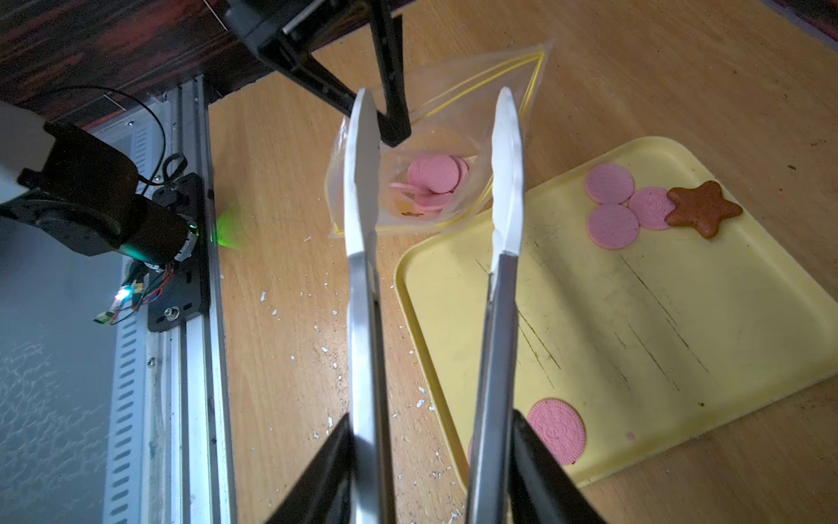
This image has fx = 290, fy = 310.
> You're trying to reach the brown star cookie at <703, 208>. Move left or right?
right
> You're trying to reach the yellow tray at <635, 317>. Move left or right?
right
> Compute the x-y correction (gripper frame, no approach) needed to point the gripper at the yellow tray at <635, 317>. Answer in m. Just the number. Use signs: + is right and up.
[0.175, -0.063]
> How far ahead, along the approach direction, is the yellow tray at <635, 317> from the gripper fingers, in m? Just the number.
0.139
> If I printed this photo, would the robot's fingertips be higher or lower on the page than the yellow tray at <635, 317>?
lower
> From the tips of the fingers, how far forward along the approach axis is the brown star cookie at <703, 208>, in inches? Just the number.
7.2
